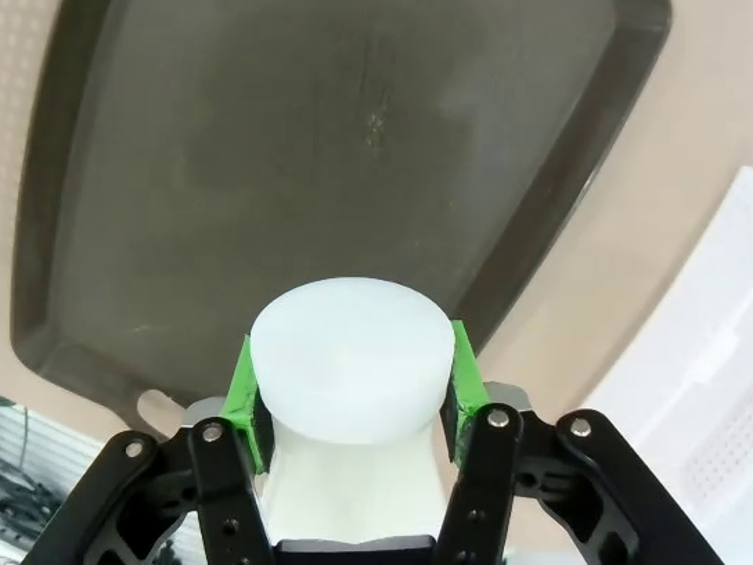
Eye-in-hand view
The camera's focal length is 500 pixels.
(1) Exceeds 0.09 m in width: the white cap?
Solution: Nope
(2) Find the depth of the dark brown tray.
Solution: About 0.248 m
